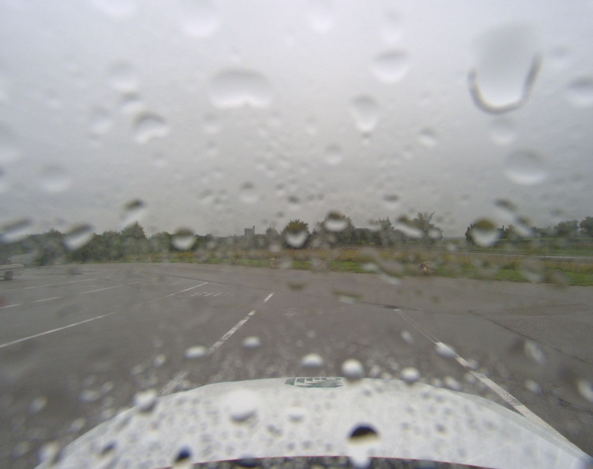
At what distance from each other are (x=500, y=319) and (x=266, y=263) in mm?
19924

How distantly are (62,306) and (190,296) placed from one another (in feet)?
11.4

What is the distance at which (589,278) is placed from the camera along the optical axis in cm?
1138

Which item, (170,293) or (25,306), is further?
(170,293)

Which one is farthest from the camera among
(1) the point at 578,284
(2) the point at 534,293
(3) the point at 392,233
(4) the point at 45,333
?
(3) the point at 392,233

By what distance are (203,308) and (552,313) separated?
807 centimetres

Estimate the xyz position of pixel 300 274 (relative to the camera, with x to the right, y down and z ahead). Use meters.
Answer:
(0.29, 2.07, 18.06)

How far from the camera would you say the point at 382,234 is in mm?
78976

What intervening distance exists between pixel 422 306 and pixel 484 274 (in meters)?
7.12

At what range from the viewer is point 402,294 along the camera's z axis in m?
10.5

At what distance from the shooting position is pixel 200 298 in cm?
1112

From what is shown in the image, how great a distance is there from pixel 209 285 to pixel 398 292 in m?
8.15

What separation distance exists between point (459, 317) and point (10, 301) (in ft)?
42.0

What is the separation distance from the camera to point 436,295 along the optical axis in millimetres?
10037

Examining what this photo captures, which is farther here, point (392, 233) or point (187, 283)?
point (392, 233)

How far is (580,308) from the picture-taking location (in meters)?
7.30

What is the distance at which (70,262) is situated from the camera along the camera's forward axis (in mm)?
74486

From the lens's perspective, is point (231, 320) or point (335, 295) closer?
point (231, 320)

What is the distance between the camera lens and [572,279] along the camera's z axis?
37.3 ft

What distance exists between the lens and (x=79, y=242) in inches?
2739

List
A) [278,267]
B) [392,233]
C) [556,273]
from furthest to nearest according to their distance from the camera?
[392,233] → [278,267] → [556,273]

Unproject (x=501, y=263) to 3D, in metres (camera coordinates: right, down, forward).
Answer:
(9.41, 1.30, 15.38)

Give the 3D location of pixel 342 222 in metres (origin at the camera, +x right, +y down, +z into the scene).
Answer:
(7.75, -1.84, 56.60)
